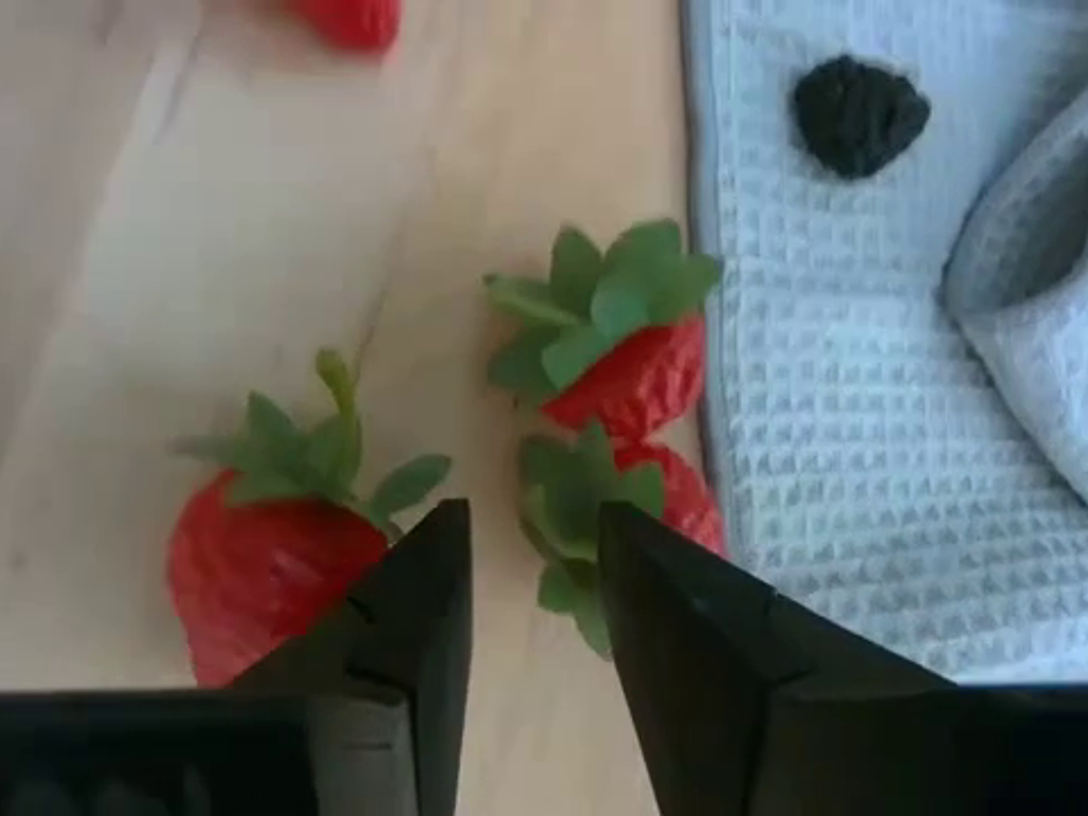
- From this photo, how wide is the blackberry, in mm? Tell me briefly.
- The physical width of the blackberry comes out to 26 mm.
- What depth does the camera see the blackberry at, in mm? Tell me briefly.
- From the viewpoint of this photo, the blackberry is 154 mm away.
